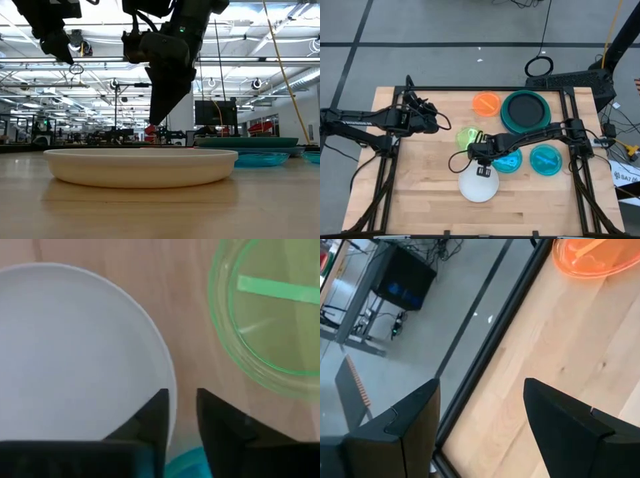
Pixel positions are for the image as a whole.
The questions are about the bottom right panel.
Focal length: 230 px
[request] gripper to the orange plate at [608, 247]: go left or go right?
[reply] right
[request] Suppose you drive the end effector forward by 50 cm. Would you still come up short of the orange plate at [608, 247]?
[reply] nope
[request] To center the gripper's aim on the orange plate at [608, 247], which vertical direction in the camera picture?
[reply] up
